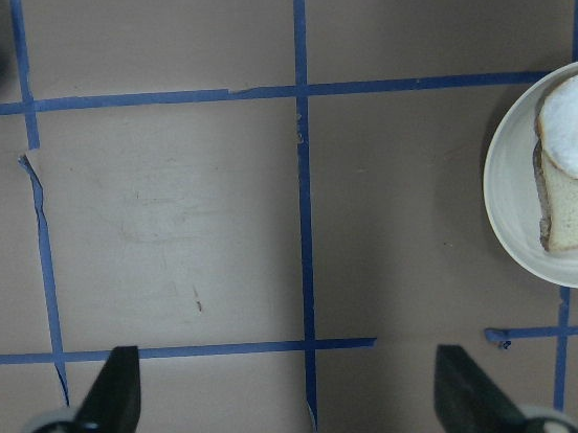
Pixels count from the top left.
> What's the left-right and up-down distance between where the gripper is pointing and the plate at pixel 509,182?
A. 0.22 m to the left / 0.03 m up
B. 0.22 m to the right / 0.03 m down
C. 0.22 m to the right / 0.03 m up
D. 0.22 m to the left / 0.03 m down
C. 0.22 m to the right / 0.03 m up
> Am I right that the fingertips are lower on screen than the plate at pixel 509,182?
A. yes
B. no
A. yes
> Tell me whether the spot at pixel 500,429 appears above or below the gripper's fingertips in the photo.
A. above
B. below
B. below
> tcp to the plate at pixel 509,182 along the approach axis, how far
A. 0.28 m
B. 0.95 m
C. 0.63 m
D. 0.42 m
A. 0.28 m
